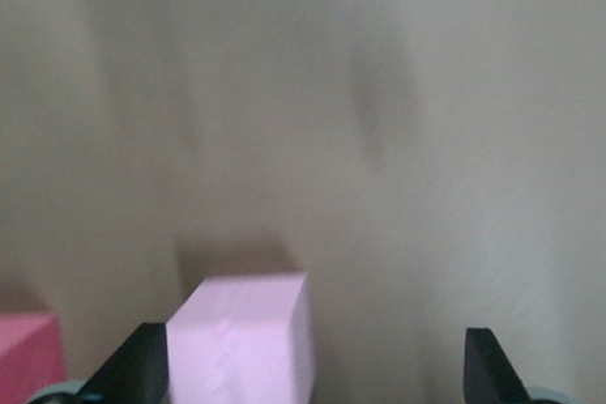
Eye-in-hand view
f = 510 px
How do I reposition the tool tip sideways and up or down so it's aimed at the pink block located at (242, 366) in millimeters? Left: 38 mm, then down: 36 mm.
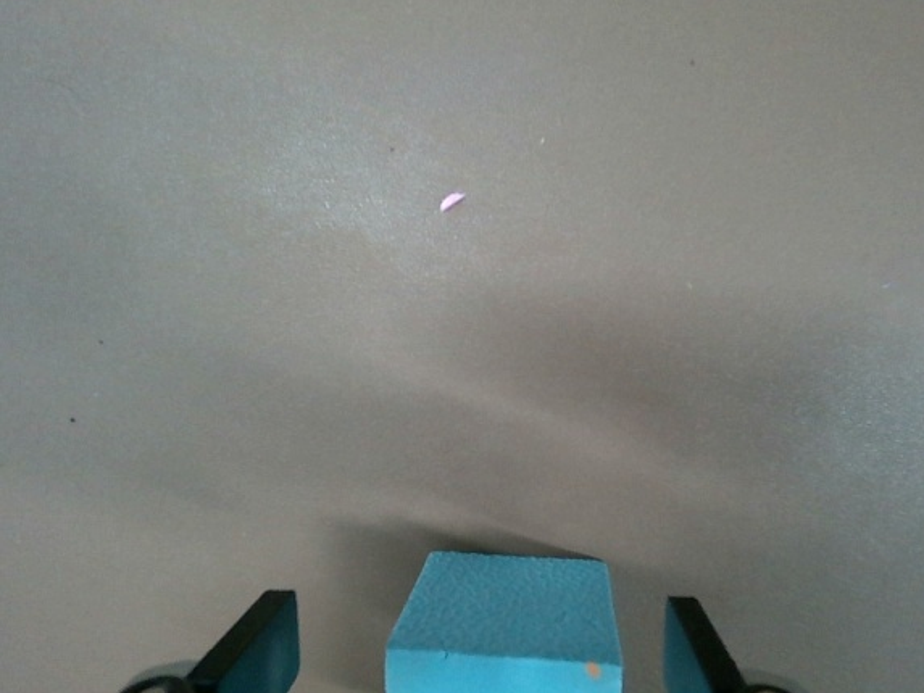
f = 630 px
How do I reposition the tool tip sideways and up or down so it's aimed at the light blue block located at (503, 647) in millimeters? Right: 6 mm, then down: 1 mm.
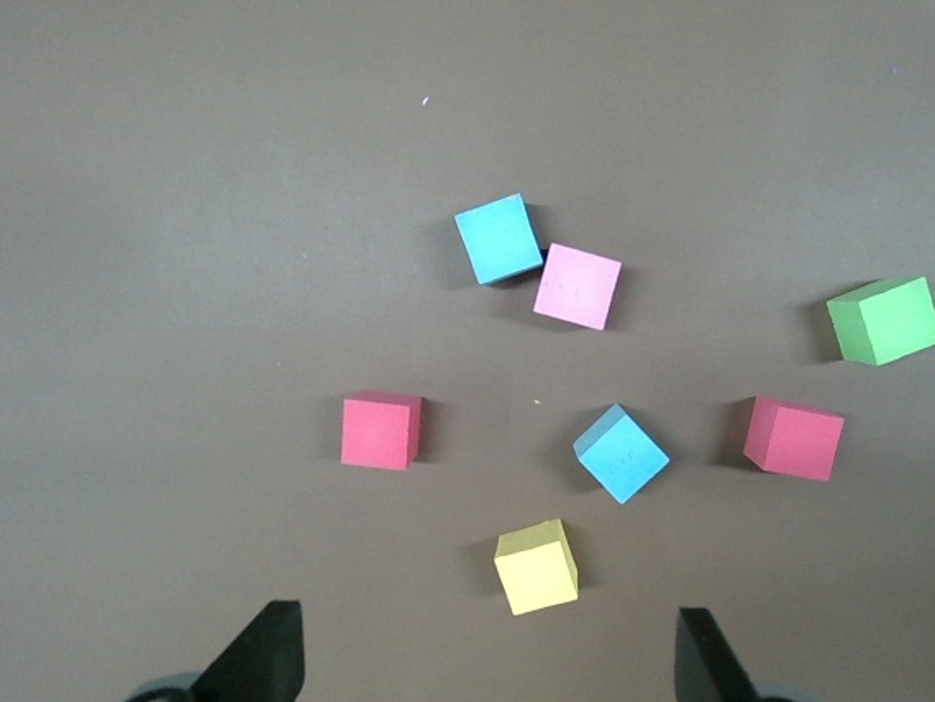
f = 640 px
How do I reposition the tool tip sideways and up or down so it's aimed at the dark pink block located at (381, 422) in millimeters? Left: 122 mm, then up: 8 mm.
